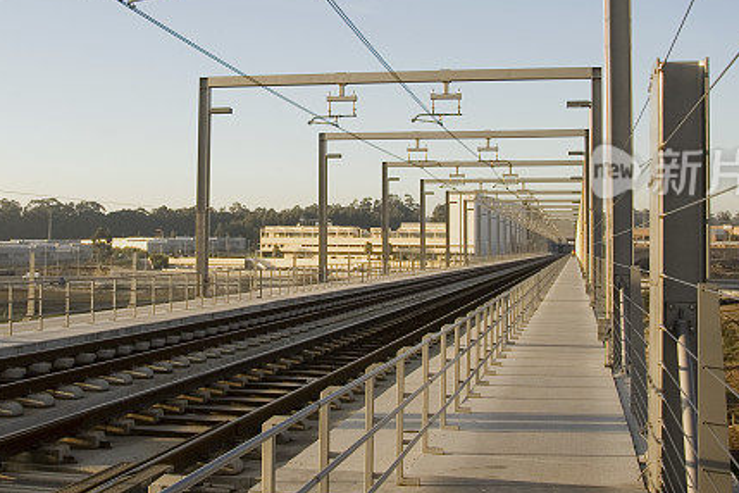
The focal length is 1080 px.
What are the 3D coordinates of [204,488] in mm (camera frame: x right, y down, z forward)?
(-1416, 2060, 9253)

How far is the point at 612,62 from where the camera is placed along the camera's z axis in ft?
56.0

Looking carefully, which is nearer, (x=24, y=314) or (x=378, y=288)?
(x=24, y=314)

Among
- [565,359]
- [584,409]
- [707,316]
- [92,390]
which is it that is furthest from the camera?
[565,359]

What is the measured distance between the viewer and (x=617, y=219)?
691 inches

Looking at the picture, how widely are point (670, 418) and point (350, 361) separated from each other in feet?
37.1

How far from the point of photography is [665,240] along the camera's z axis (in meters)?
6.95

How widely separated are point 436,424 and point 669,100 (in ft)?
16.7

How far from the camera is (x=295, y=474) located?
8254mm

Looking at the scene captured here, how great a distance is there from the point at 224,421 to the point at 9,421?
2.40 m

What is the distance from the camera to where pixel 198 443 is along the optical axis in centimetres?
1001

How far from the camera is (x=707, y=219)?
21.3 feet

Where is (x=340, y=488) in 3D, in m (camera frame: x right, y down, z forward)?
(-0.22, 1.77, 8.06)

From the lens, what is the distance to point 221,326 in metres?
25.5

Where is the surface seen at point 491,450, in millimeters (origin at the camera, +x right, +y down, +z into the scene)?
(1038, 1745, 9510)

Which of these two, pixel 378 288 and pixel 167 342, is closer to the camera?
pixel 167 342

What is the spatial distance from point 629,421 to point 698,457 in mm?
5879

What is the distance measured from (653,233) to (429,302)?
1207 inches

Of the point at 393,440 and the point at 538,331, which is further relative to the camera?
the point at 538,331

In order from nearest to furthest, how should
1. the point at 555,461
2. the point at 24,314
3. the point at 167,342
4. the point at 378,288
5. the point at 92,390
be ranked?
the point at 555,461 < the point at 92,390 < the point at 167,342 < the point at 24,314 < the point at 378,288

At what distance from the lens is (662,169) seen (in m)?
6.74

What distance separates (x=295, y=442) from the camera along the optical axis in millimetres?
11655

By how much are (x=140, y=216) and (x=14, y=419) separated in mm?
63891
